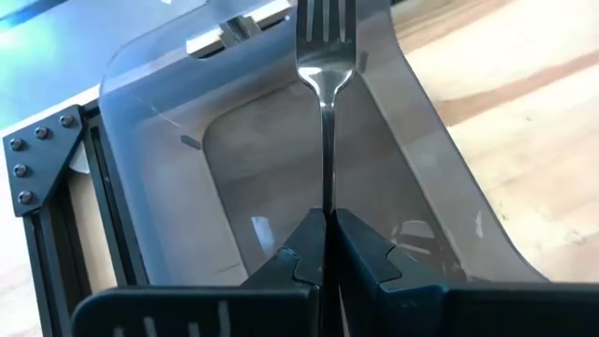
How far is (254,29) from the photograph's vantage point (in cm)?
20.7

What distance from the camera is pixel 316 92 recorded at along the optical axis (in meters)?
0.118

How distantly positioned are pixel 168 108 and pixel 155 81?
2.0 centimetres

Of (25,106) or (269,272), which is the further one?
(25,106)

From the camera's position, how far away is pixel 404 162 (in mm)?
194

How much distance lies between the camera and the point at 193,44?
20.8 centimetres

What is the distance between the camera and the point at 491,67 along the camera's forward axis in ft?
0.646

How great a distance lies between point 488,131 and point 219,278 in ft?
0.642

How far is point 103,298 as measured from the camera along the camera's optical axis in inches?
1.33

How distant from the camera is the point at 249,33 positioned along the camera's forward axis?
8.17 inches

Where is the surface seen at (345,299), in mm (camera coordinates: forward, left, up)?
(83, -12, -35)

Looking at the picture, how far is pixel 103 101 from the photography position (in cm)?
20.8

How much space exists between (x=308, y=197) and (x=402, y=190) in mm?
60

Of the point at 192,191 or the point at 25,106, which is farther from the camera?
the point at 25,106

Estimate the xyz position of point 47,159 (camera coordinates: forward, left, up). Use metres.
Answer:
(0.206, 0.175, 0.008)

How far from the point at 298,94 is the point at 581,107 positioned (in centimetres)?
17.7

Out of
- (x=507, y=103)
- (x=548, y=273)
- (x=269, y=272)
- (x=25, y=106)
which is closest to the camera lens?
(x=269, y=272)

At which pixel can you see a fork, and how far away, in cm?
[325,56], 11.9 cm
